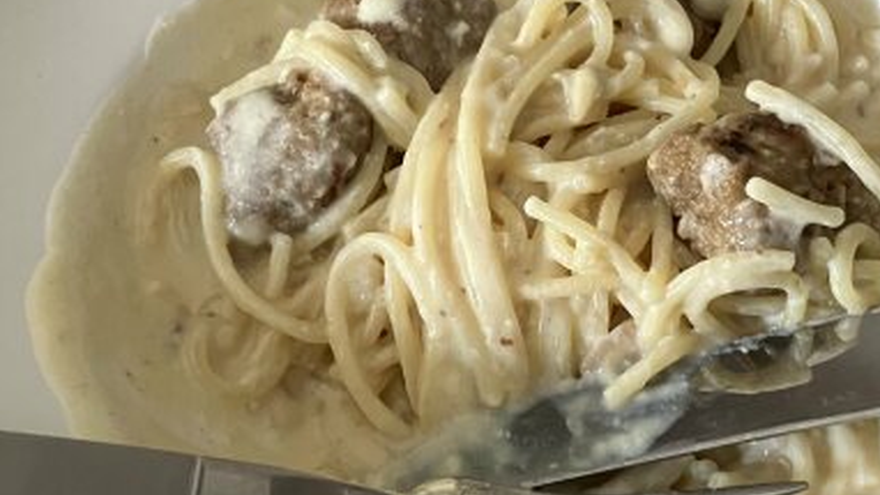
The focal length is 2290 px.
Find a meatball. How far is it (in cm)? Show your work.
Location: (733, 164)
Opposite edges: (648, 173), (874, 199)
Size in pixels = sqrt((874 - 648)^2 + (199 - 173)^2) = 227 px
Real size ≈ 4.5 cm
Distance = focal length * real size / size in pixels = 2290 * 4.5 / 227 = 45.4 cm
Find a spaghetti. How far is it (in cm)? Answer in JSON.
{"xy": [572, 203], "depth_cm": 47.5}
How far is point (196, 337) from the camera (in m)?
0.451
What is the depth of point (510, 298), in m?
0.469
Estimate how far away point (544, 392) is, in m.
0.458
